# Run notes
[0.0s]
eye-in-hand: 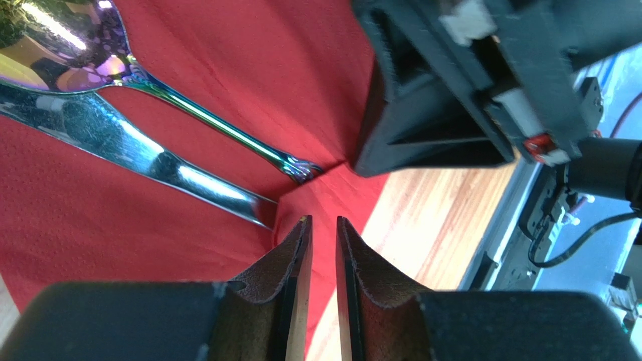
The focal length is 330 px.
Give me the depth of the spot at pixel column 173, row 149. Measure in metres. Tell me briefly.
Looks like 0.132 metres.
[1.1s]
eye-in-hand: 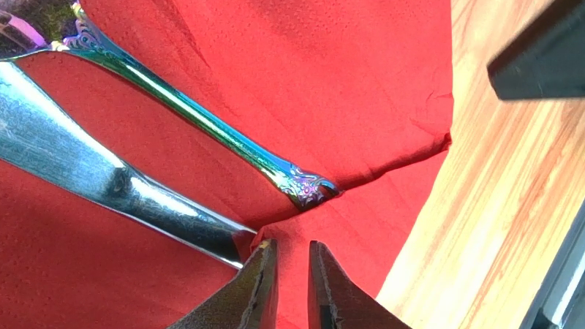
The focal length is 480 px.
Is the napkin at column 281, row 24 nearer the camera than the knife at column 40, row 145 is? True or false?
False
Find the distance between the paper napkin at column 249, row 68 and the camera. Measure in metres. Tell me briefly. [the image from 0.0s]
Somewhere near 0.144 metres.
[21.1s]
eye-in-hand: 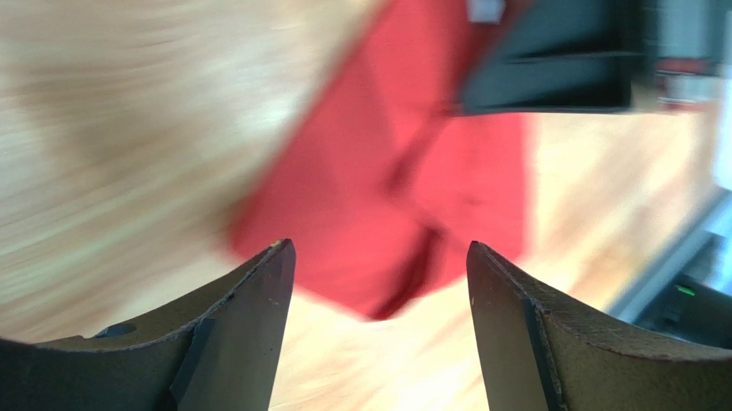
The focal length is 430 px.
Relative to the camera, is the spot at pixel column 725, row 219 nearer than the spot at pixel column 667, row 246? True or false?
False
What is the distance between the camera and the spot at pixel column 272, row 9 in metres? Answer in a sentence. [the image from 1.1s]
That's 0.143 metres.
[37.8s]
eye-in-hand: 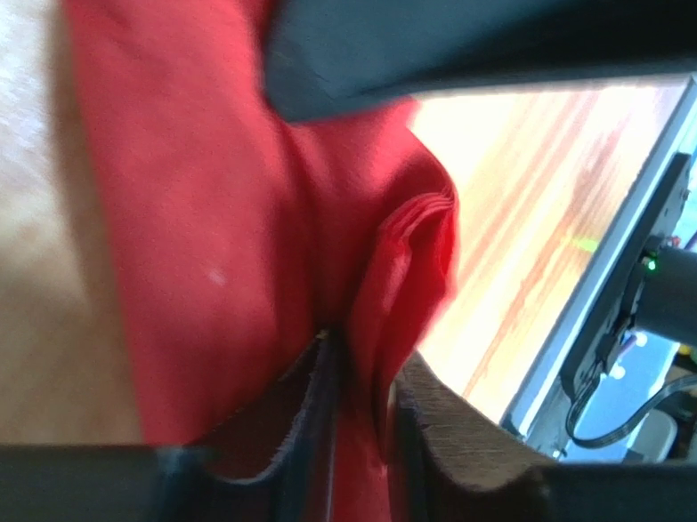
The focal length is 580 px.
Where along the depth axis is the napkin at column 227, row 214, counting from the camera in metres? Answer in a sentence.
The napkin at column 227, row 214 sits about 0.105 metres away.
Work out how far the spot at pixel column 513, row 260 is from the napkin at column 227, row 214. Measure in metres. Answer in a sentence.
I get 0.163 metres.
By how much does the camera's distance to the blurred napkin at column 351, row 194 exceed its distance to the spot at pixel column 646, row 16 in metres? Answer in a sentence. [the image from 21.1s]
It's 0.051 metres deeper.
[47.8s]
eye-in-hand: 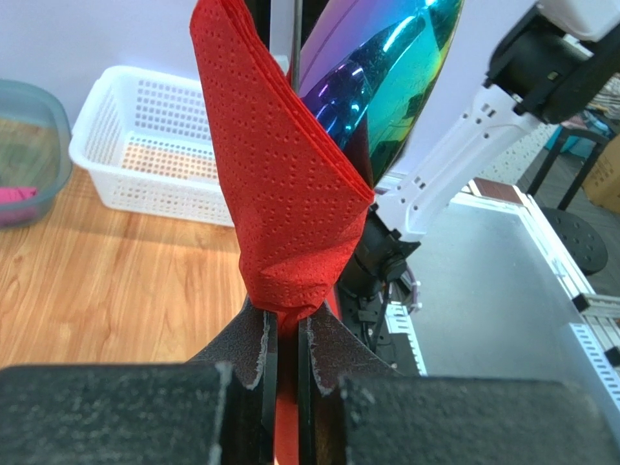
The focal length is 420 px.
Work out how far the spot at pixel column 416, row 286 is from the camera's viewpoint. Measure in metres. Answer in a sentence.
It's roughly 0.680 metres from the lens.
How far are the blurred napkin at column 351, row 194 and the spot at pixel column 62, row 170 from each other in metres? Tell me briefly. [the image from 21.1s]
0.105 metres or so.
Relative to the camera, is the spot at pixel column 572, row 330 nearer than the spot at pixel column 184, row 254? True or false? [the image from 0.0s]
True
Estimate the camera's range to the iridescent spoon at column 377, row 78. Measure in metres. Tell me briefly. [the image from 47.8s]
Roughly 0.093 metres from the viewpoint.
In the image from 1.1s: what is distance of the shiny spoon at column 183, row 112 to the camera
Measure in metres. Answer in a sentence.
The camera is 0.133 metres from the shiny spoon at column 183, row 112.
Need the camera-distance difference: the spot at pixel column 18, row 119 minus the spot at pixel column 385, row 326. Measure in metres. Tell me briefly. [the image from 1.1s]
0.029 metres behind.
